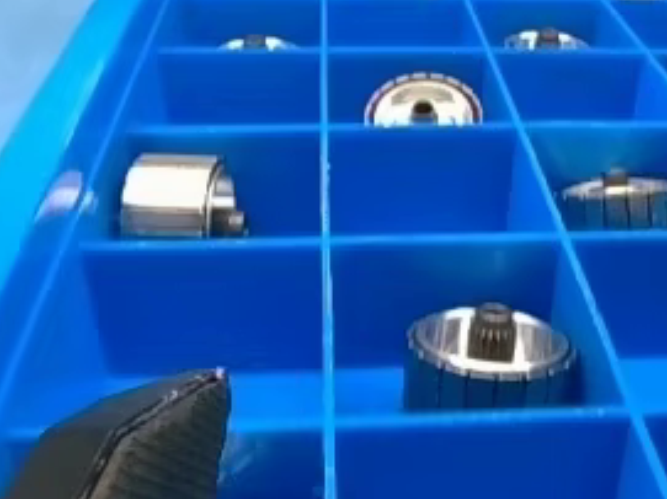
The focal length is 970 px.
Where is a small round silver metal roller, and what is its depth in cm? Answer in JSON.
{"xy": [478, 360], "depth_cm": 18.6}
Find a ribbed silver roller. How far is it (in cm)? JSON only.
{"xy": [614, 200], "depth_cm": 24.1}
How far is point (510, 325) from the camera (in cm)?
19.5
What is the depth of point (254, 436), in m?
0.154
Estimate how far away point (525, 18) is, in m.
0.327
